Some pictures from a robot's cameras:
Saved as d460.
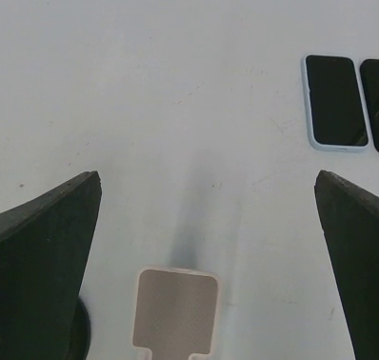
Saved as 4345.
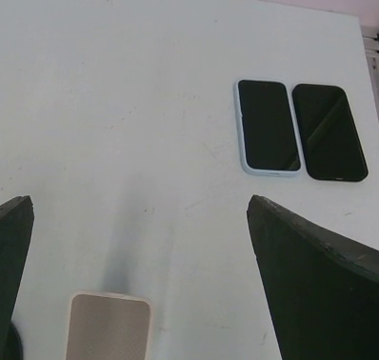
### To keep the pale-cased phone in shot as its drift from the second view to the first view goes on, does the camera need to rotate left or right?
Right.

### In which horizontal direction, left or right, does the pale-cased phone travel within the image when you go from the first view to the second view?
Left.

